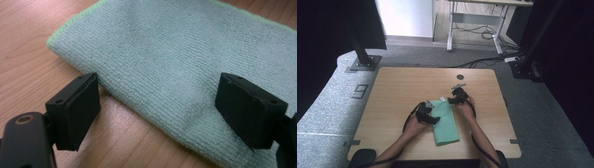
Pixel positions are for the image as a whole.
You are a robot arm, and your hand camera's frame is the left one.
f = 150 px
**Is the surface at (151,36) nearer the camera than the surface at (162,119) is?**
No.

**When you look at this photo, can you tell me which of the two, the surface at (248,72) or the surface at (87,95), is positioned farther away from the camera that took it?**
I think the surface at (248,72).

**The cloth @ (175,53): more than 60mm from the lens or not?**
Yes.

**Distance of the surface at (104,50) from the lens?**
It's roughly 92mm from the lens.

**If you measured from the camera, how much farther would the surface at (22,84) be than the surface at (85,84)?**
Depth difference is 31mm.

